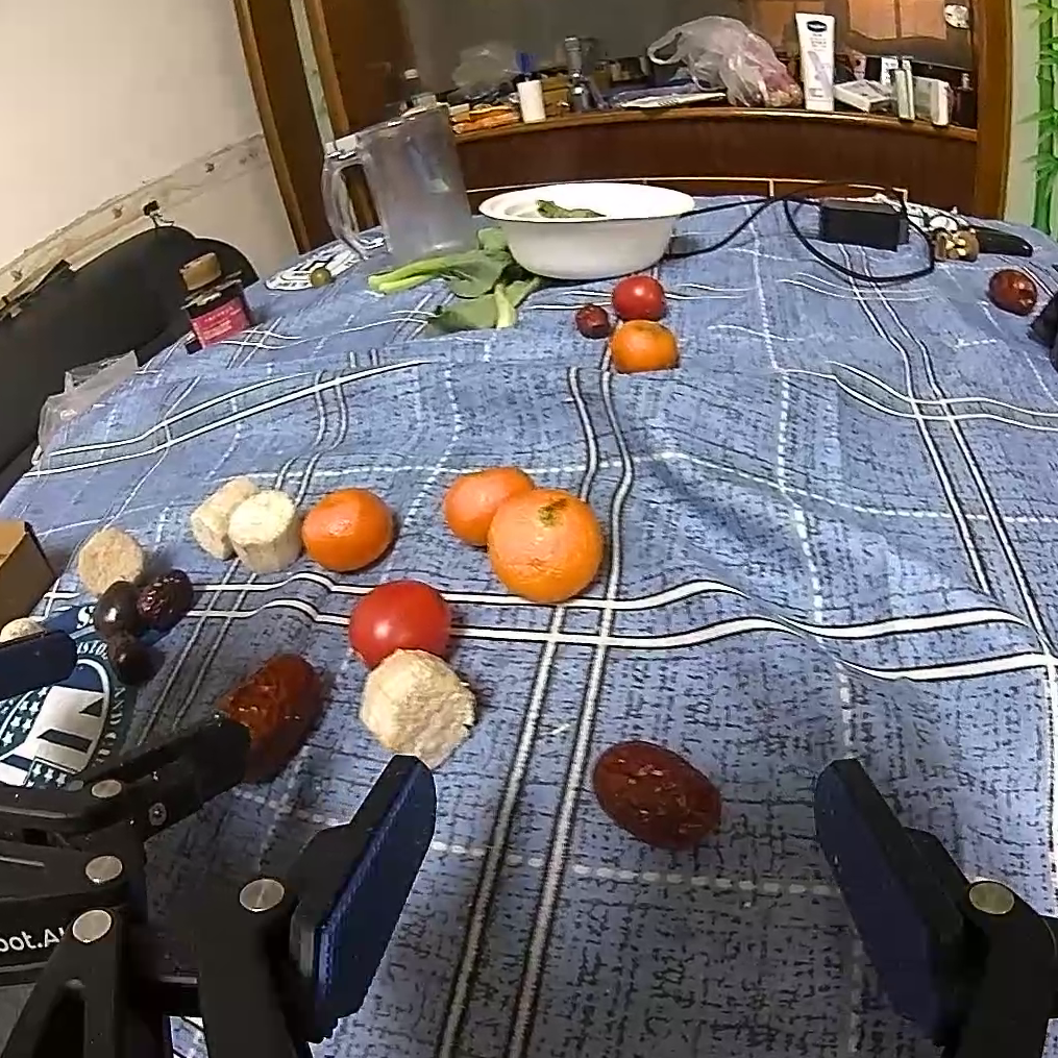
Measured across, the smaller red date near <645, 786> comes to 2.2 centimetres.
Comparing how far the red tomato near <397, 616> and the smaller red date near <645, 786> are from the camera, the nearer is the smaller red date.
Measured in 3D, the distance from the red tomato near <397, 616> to the smaller red date near <645, 786> is 8.7 centimetres.
